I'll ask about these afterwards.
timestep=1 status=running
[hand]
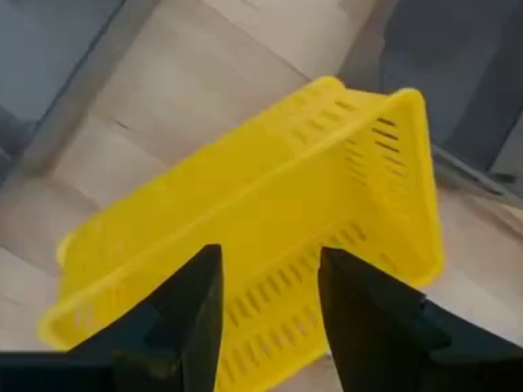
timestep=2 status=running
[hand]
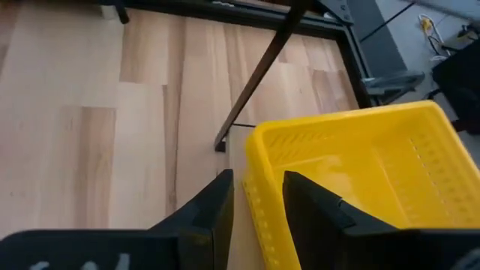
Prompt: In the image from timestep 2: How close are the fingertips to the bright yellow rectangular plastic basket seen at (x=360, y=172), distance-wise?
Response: around 5.9 inches

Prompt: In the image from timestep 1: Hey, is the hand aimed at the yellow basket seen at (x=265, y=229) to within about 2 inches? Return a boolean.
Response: false

